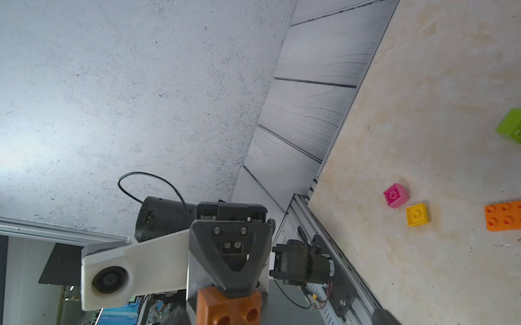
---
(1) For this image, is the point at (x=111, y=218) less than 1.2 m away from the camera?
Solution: Yes
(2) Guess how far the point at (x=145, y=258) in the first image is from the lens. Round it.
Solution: 0.19 m
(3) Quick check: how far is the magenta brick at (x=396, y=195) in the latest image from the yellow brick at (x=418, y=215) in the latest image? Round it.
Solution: 0.05 m
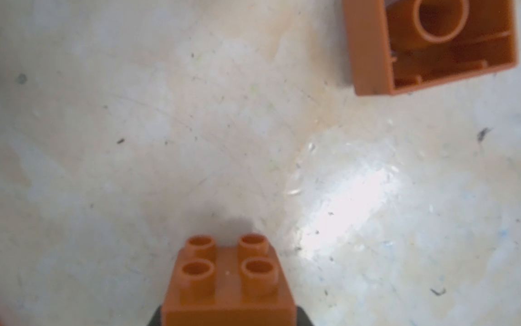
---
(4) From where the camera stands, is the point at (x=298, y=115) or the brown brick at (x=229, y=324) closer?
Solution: The brown brick at (x=229, y=324)
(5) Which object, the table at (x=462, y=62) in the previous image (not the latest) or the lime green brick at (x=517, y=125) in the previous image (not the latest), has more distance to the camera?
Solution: The table
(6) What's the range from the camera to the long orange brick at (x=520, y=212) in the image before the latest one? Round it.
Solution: 0.26 m
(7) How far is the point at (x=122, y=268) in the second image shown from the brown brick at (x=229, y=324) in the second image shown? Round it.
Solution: 0.04 m
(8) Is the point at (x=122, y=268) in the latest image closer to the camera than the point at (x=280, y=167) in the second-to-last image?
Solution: Yes
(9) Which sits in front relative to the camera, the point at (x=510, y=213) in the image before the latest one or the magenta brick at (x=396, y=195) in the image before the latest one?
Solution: The point at (x=510, y=213) in the image before the latest one
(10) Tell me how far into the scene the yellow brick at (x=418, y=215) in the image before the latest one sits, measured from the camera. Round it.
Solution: 0.38 m
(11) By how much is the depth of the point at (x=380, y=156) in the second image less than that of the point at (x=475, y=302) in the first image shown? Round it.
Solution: 0.18 m
